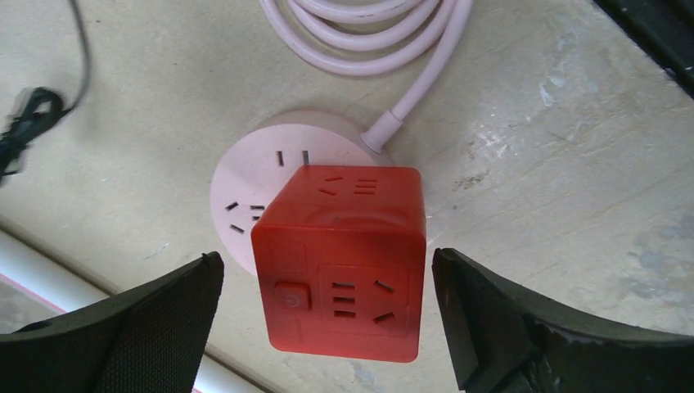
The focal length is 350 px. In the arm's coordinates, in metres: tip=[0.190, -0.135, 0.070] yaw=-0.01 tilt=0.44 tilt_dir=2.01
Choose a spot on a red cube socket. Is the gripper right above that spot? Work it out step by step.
Red cube socket: pixel (338, 237)
Where the gripper would land: (333, 257)
Offset right in the picture ~ 0.008 m
Offset up in the picture ~ 0.026 m
Picture right, in the arm's axes = (cos(yaw), sin(yaw)) = (cos(-0.01), sin(-0.01)) = (1.000, -0.010)
Picture up, in the arm's axes = (-sin(yaw), cos(yaw)) = (0.010, 1.000)
Move = offset right * picture right + offset up * picture up = 0.008 * (1.000, -0.010) + 0.026 * (0.010, 1.000) = (0.008, 0.026) m
Target = tip + move = (0.190, -0.135) + (0.008, 0.026) = (0.198, -0.109) m
Length of the move = sqrt(0.008**2 + 0.026**2) = 0.027 m
Lined up (within 0.02 m)? 0.027 >= 0.02, so no
